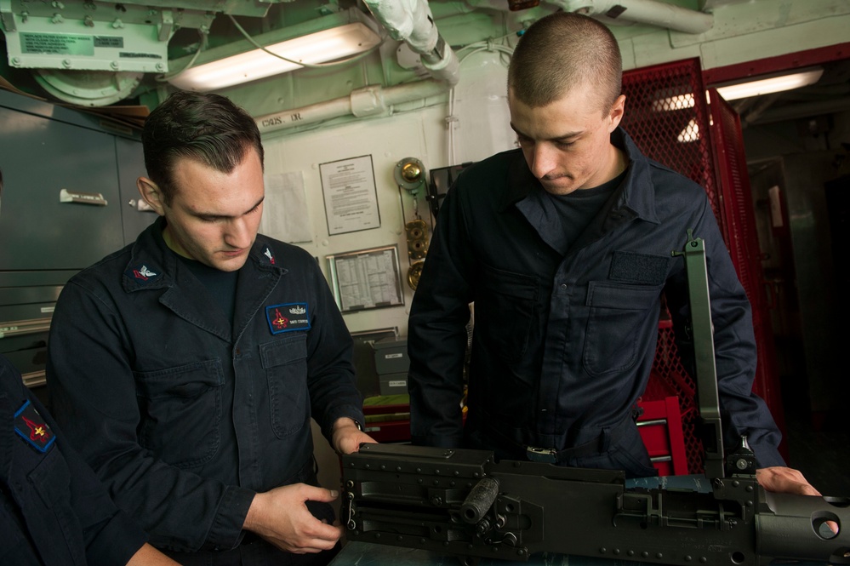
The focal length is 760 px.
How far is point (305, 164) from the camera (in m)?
2.593
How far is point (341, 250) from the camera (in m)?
2.562
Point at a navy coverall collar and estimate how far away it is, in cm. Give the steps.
Location: (191, 290)
Edge pixels: (125, 266), (266, 295)
Apparent span = √((266 - 125)² + (295 - 266)²) = 144 px
Physical span ≈ 25.1 cm
Depth = focal length · physical span / apparent span = 760 · 25.1 / 144 = 132.5 cm
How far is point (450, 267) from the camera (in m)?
1.417
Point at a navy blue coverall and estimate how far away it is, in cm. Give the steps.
Location: (568, 317)
Edge pixels: (410, 320), (750, 315)
Apparent span = √((750 - 410)² + (320 - 315)²) = 340 px
Physical span ≈ 60.0 cm
Depth = focal length · physical span / apparent span = 760 · 60.0 / 340 = 134.1 cm
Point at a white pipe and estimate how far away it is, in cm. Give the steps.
Location: (351, 105)
Edge pixels: (258, 126), (447, 85)
Apparent span = √((447 - 258)² + (126 - 85)²) = 193 px
Physical span ≈ 62.4 cm
Depth = focal length · physical span / apparent span = 760 · 62.4 / 193 = 245.7 cm
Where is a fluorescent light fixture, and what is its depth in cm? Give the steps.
Location: (276, 65)
Edge pixels: (173, 84), (374, 33)
Apparent span = √((374 - 173)² + (84 - 33)²) = 207 px
Physical span ≈ 63.6 cm
Depth = focal length · physical span / apparent span = 760 · 63.6 / 207 = 233.5 cm
